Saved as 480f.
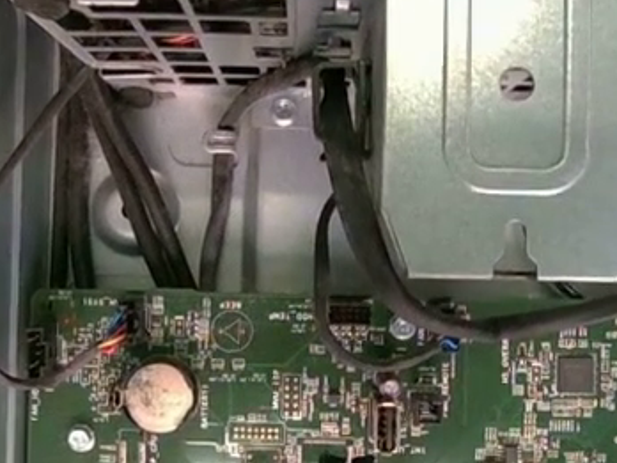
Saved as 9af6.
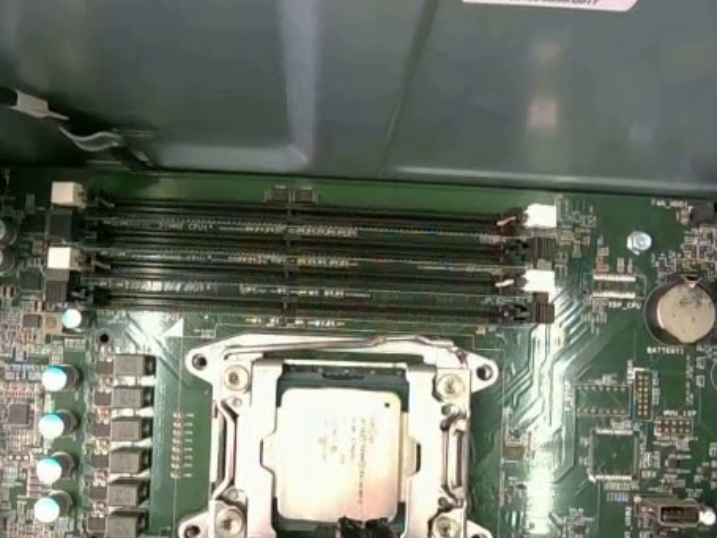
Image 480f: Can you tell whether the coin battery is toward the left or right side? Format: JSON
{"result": "left"}
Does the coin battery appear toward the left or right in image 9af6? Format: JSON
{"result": "right"}
